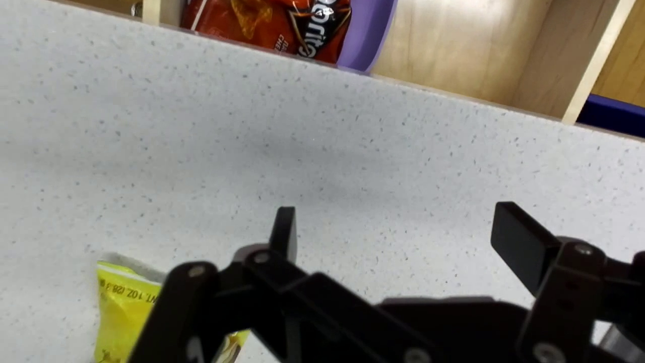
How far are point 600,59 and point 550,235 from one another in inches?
9.84

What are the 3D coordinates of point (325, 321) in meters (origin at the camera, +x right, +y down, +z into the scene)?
(0.000, 0.032, 0.083)

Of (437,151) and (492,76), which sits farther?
(492,76)

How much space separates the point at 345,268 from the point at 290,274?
0.20 m

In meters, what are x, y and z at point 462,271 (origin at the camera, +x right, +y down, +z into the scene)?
(0.111, 0.073, 0.300)

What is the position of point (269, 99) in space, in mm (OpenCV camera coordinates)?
(-36, -54, 242)

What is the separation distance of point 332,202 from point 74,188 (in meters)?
0.18

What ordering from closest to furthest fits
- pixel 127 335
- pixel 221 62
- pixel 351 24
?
pixel 221 62 < pixel 127 335 < pixel 351 24

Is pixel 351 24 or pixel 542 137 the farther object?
pixel 351 24

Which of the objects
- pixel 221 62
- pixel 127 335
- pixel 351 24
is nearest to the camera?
pixel 221 62

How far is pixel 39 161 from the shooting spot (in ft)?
0.83

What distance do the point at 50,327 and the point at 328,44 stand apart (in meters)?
0.34

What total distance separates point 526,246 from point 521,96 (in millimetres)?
301

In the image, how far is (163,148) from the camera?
25.2cm

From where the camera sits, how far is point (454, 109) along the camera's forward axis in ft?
0.82

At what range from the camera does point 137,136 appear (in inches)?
9.77

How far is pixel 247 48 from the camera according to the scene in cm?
23.0

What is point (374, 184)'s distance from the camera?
0.27 meters

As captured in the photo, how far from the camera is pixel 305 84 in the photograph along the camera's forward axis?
0.24 metres

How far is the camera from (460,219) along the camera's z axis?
0.926 feet

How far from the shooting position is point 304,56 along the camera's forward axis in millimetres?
342

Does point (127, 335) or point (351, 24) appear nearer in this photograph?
point (127, 335)

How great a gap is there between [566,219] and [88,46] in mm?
355
